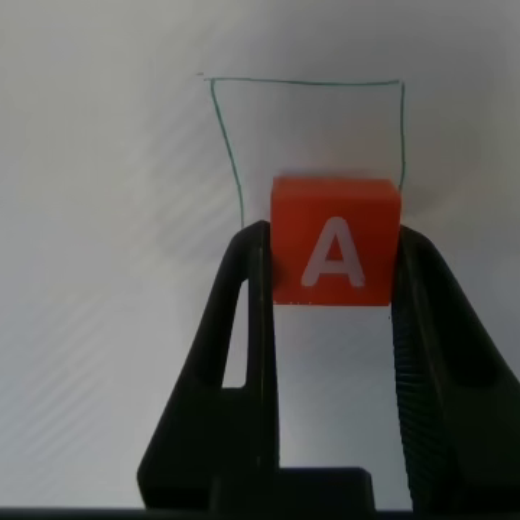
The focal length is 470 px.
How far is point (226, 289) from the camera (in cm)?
10.1
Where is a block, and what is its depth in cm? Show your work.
Position in the image: (332, 214)
Opposite edges: (332, 305), (336, 178)
Size in the image = sqrt((336 - 332)^2 + (305 - 178)^2) = 127 px
Actual size ≈ 3.1 cm
Distance from the camera = focal length * actual size / size in the image = 470 * 3.1 / 127 = 11.5 cm
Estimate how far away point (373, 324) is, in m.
0.146
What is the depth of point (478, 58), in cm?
11.5
